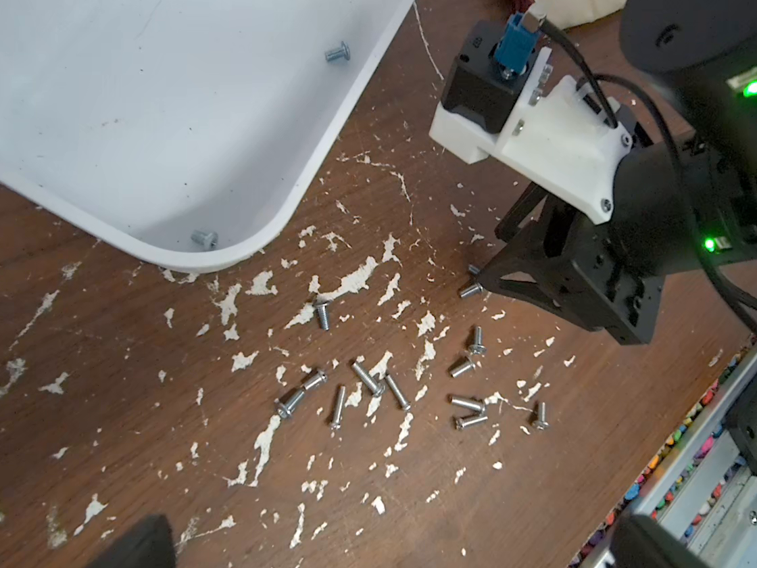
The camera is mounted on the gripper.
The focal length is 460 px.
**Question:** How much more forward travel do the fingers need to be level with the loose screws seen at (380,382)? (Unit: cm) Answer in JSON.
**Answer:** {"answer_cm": 15.3}

